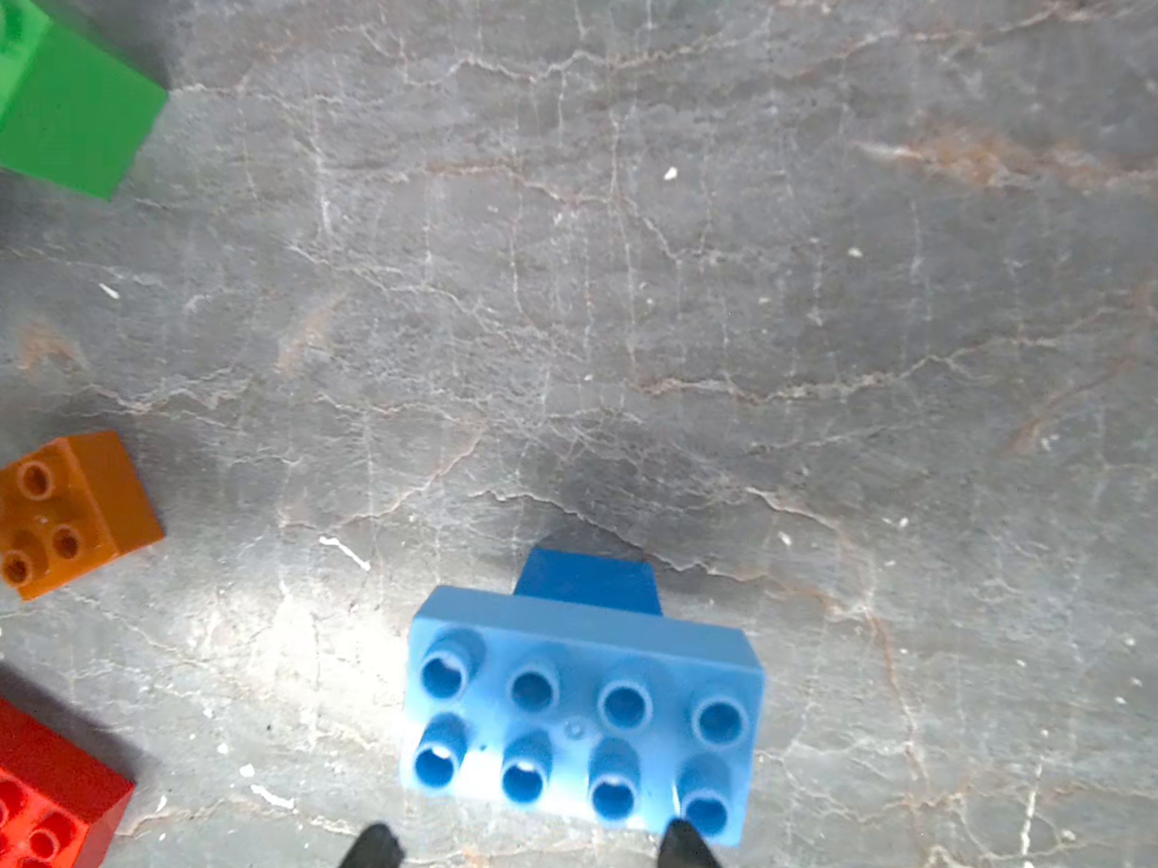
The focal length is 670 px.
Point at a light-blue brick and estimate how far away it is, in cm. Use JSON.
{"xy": [578, 714], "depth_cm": 11.9}
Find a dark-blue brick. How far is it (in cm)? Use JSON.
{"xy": [588, 581], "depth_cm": 15.8}
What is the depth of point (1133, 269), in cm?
15.2
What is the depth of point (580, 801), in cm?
12.0
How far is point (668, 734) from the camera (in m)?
0.118
